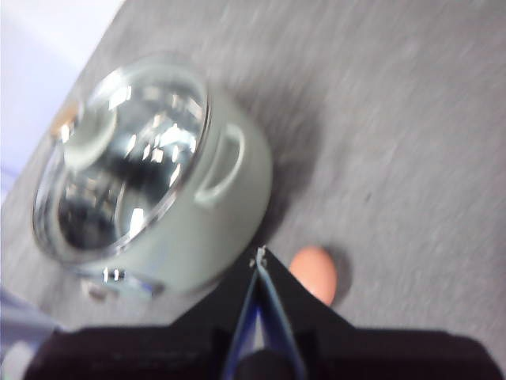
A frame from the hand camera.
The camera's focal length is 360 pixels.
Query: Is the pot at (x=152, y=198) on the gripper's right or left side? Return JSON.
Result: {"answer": "left"}
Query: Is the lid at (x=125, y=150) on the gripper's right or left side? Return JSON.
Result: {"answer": "left"}
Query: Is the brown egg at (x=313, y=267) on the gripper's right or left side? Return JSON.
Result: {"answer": "right"}
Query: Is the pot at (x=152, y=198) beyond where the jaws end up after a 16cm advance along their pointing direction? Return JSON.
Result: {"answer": true}
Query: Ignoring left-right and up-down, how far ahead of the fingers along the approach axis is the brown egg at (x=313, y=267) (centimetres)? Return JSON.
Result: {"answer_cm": 15.4}
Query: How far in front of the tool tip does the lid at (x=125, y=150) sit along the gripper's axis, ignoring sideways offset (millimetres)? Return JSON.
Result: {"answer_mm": 322}
